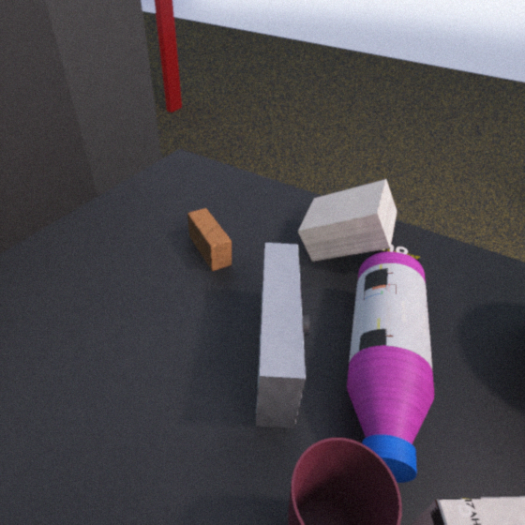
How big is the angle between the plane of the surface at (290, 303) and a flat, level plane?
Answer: 0 degrees
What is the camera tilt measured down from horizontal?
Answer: 42 degrees
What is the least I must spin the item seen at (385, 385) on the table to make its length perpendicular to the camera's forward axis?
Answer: 76 degrees
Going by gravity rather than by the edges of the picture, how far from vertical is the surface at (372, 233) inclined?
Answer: 0 degrees
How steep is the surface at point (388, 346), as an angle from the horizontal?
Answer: 16 degrees
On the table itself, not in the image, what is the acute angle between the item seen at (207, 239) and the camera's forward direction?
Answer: 32 degrees
